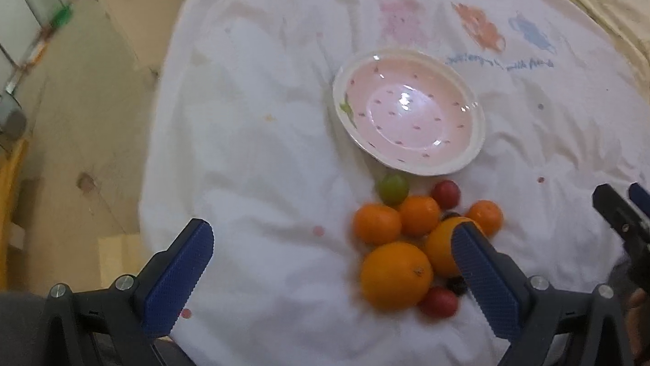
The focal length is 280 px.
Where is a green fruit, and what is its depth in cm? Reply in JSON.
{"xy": [391, 188], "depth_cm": 27.8}
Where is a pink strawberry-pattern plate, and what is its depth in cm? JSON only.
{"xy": [406, 108], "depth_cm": 36.0}
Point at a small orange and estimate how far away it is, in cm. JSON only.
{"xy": [419, 210], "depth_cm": 25.4}
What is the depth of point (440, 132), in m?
0.345
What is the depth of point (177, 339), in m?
0.181
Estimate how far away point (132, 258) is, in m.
0.509
